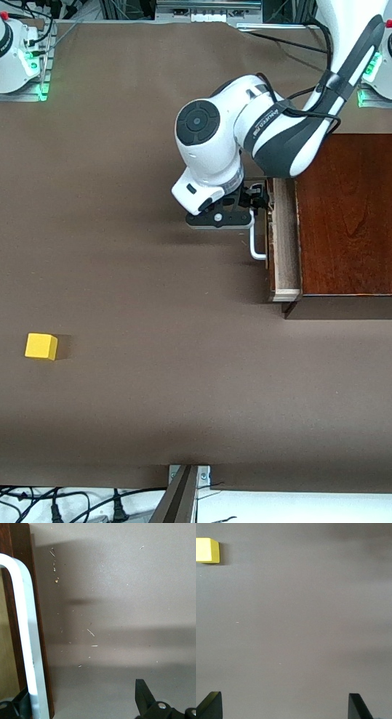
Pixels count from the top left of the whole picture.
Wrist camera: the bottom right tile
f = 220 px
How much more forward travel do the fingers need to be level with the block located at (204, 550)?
~32.6 centimeters
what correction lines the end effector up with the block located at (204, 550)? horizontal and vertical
left 19.8 centimeters, up 17.5 centimeters
